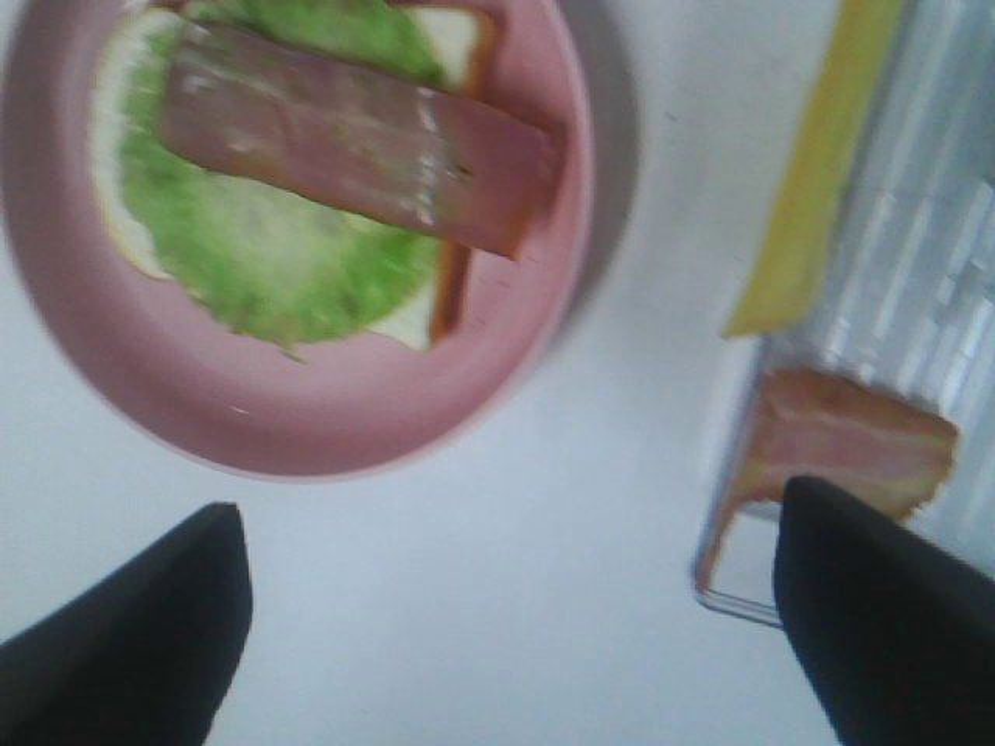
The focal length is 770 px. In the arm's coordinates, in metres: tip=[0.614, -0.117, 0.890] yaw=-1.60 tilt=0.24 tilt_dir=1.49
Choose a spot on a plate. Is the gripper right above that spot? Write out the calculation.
Plate: pixel (219, 395)
Spot straight below the gripper: (594, 284)
Gap right in the picture ≈ -0.137 m
Gap up in the picture ≈ -0.050 m
Picture right, in the arm's axes = (cos(yaw), sin(yaw)) = (cos(-1.60), sin(-1.60)) = (-0.029, -1.000)
Picture up, in the arm's axes = (-sin(yaw), cos(yaw)) = (1.000, -0.029)
Move = gap right × picture right + gap up × picture up = -0.137 × (-0.029, -1.000) + (-0.050) × (1.000, -0.029) = (-0.046, 0.138) m
New position = tip + move = (0.614, -0.117) + (-0.046, 0.138) = (0.568, 0.021) m
Distance to move = √((-0.046)² + 0.138²) = 0.145 m
Lined up (within 0.02 m)? 0.145 ≥ 0.02, so no
